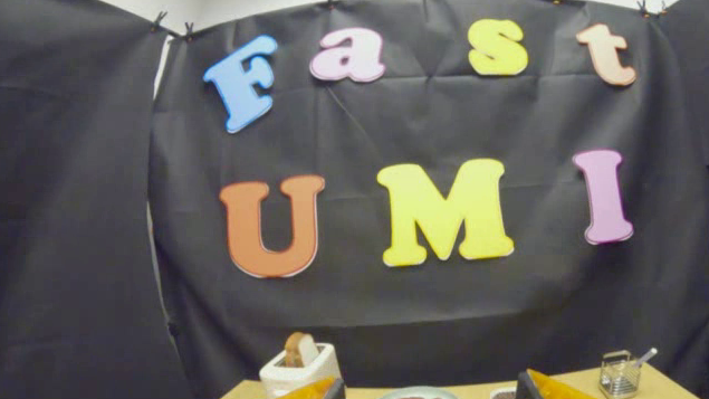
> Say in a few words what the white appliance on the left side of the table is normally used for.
Toasting slices of bread
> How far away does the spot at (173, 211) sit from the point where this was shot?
103 centimeters
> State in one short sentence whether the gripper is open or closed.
The gripper is open.
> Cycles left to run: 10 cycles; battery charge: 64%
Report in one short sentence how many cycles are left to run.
There are 10 cycles left to run.
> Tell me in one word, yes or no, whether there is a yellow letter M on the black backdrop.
Yes
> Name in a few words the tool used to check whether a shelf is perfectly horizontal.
A spirit level
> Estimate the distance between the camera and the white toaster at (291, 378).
64 centimeters
